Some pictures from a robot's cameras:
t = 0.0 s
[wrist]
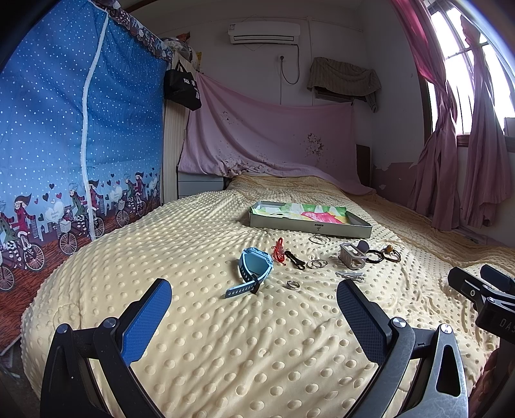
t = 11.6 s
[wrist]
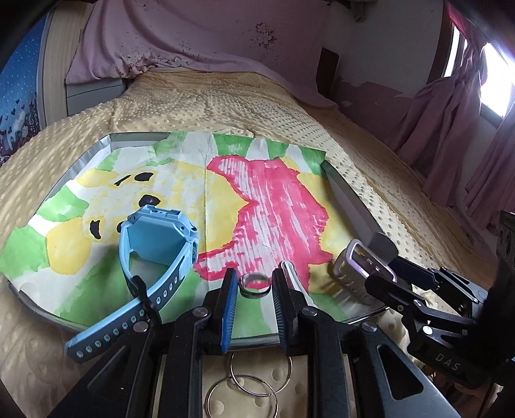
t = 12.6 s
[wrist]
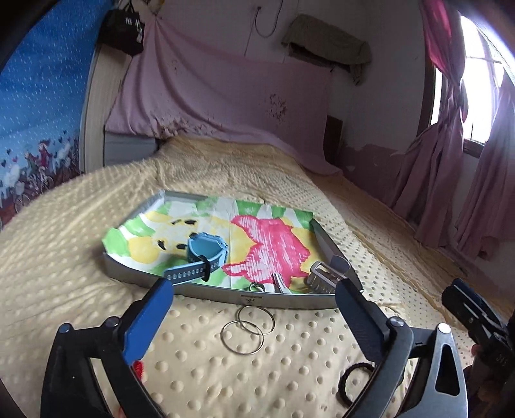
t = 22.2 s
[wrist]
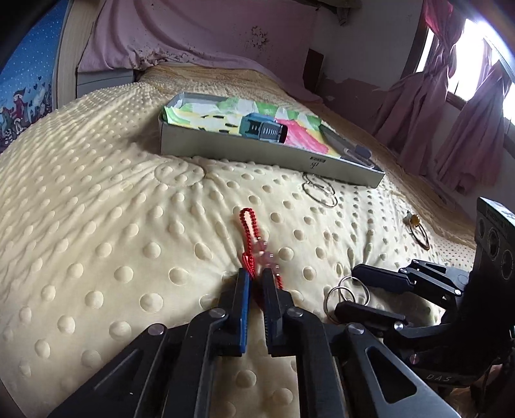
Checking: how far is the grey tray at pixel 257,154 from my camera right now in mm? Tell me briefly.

Looks like 207 mm.

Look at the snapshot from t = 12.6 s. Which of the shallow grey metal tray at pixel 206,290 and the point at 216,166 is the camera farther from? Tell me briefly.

The point at 216,166 lies farther out.

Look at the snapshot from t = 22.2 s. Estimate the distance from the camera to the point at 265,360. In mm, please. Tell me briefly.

Depth: 84 mm.

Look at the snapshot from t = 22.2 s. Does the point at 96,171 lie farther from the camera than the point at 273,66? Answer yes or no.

no

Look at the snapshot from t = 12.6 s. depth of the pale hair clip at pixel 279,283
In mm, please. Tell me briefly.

Roughly 265 mm from the viewpoint.

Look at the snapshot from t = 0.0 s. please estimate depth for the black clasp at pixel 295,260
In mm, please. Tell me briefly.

That's 360 mm.

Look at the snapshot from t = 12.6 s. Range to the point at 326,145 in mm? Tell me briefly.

That's 1602 mm.

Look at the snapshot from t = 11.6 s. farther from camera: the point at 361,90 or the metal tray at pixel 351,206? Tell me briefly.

The point at 361,90, it's more distant.

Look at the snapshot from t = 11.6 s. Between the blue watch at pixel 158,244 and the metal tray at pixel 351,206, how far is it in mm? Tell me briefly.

That's roughly 235 mm.

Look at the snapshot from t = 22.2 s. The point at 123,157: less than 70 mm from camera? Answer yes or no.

no

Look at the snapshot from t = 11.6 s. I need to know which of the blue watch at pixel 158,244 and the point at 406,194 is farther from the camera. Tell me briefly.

It's the point at 406,194.

